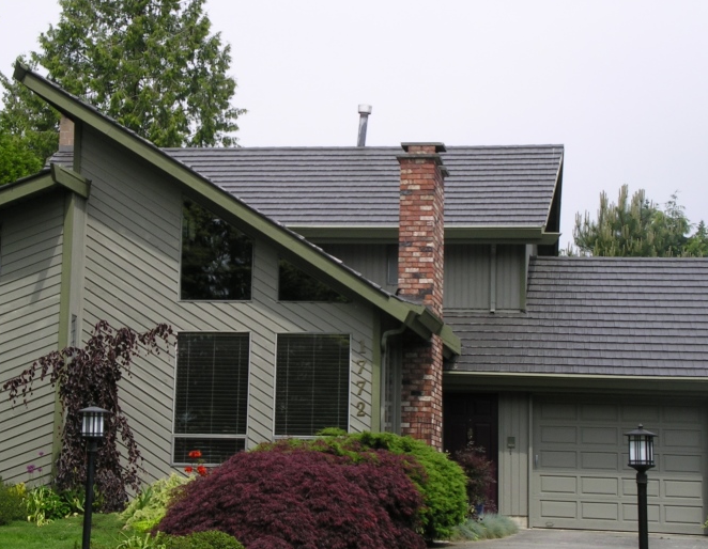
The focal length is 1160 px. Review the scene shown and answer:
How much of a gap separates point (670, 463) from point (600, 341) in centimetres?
213

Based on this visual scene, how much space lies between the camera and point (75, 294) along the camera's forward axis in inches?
616

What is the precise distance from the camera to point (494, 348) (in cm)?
1815

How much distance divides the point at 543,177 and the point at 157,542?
11949mm

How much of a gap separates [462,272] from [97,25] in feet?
74.4

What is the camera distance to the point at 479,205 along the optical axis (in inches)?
774

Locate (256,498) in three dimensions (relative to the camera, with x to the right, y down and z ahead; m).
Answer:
(-0.97, 2.22, 11.51)

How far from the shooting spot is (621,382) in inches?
689

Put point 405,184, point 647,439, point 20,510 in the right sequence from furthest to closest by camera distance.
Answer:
point 405,184
point 20,510
point 647,439

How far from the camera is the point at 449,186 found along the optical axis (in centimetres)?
2044

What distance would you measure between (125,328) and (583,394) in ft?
23.9

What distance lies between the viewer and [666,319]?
18.9 m

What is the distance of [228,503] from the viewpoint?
453 inches

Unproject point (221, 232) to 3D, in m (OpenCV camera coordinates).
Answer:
(-1.78, -0.57, 15.68)

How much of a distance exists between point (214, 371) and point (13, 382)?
257cm

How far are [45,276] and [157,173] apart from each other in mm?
2031

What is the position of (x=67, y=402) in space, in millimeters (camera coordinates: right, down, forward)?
(-3555, 1589, 14483)

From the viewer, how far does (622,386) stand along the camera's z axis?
17549 millimetres

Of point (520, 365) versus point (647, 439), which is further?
point (520, 365)

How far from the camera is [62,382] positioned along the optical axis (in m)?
14.6

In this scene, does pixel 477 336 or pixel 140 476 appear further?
pixel 477 336

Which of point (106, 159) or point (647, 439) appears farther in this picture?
point (106, 159)

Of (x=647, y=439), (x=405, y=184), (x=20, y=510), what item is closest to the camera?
(x=647, y=439)
